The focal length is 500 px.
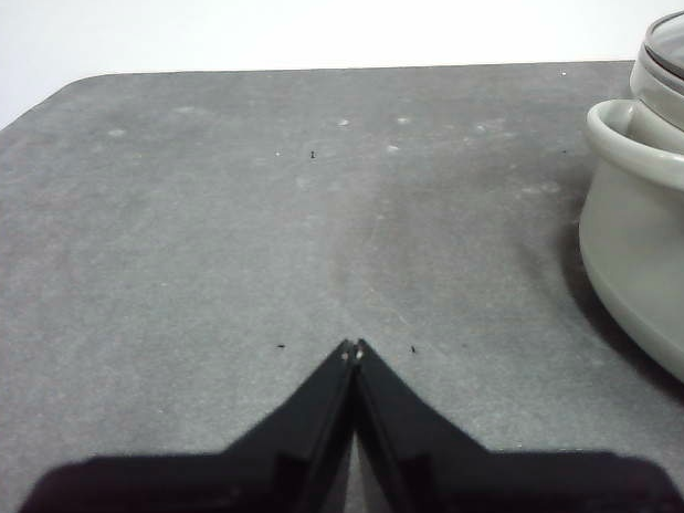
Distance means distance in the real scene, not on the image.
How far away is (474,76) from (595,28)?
0.181m

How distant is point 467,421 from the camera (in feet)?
0.771

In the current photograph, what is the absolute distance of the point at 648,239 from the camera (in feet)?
0.729

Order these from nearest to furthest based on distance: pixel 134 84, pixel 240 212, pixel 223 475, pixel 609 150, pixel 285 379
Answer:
pixel 223 475 < pixel 609 150 < pixel 285 379 < pixel 240 212 < pixel 134 84

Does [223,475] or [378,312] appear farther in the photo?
[378,312]

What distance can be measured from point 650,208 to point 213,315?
0.233 m

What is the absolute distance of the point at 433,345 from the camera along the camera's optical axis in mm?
275

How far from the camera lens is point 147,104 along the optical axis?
2.011 feet

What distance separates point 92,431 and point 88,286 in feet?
0.385

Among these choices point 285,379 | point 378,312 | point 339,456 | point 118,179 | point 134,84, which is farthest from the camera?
point 134,84

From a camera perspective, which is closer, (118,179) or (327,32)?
(118,179)

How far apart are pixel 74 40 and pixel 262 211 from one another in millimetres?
507

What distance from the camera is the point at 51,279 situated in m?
0.335

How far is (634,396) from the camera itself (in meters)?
0.243

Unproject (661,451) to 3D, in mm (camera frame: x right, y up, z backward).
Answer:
(140, -86, -219)

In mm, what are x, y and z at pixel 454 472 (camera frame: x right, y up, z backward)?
(12, -23, -54)

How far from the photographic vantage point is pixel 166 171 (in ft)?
1.510

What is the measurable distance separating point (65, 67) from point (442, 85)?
0.531 m

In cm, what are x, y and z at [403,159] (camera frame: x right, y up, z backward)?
(5.8, 9.0, -46.7)

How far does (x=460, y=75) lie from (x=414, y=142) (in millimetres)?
226

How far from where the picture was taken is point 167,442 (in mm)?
232

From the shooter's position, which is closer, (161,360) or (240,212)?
(161,360)

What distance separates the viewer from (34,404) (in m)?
0.253
